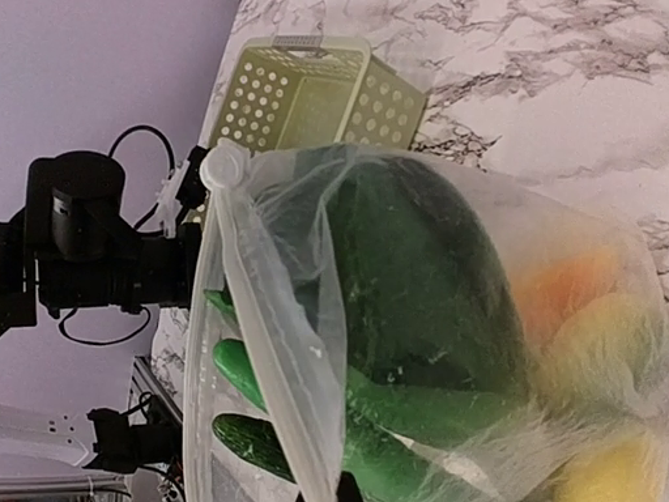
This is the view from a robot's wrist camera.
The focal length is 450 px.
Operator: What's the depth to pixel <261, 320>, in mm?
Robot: The depth is 96 mm.
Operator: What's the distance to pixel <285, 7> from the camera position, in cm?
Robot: About 55.7 cm.
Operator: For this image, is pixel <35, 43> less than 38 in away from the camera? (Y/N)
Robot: Y
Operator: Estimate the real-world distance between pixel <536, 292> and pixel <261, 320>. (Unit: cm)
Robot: It comes to 20.3 cm.
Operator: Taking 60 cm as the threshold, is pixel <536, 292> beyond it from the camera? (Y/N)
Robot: N
